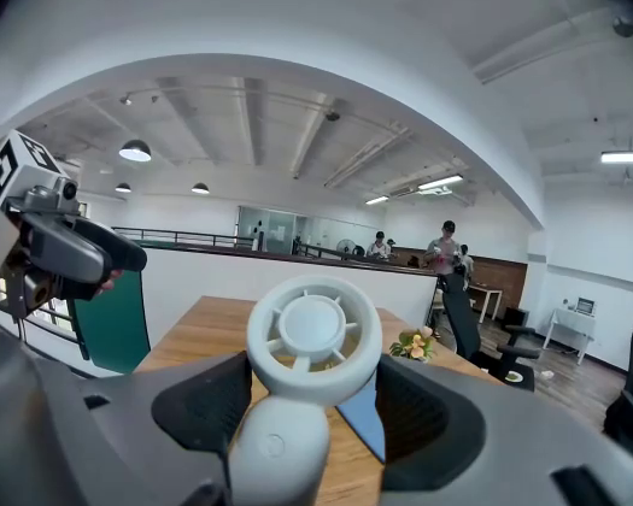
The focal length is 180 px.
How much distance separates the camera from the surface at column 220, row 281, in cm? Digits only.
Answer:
80.9
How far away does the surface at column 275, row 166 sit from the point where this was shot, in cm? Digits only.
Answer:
578.2
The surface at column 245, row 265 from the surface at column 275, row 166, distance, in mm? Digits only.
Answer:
5853
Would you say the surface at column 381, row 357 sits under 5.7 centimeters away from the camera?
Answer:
no
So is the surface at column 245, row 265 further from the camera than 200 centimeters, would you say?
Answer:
no
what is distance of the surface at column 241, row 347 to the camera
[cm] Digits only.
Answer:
46.5
